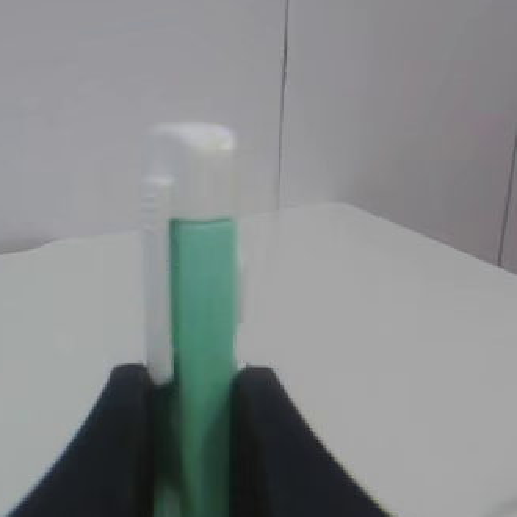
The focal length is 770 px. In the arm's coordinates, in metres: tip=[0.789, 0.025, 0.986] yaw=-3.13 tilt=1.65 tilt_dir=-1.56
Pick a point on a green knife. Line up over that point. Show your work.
Green knife: at (202, 390)
Spot straight below the gripper: (194, 425)
Gap right in the image ~ 0.000 m
Gap up in the image ~ -0.005 m, ignoring height (the point only appears above the landing spot because of the viewpoint)
Image right, in the arm's axes = (cos(yaw), sin(yaw)) = (cos(-3.13), sin(-3.13)) = (-1.000, -0.012)
Image up, in the arm's axes = (-sin(yaw), cos(yaw)) = (0.012, -1.000)
Move = gap right * image right + gap up * image up = 0.000 * (-1.000, -0.012) + (-0.005) * (0.012, -1.000) = (0.000, 0.005) m
Goal = tip + move = (0.789, 0.025) + (0.000, 0.005) = (0.789, 0.030) m
Distance to move = sqrt(0.000**2 + 0.005**2) = 0.005 m
Already lined up (within 0.02 m)? 0.005 < 0.02, so yes
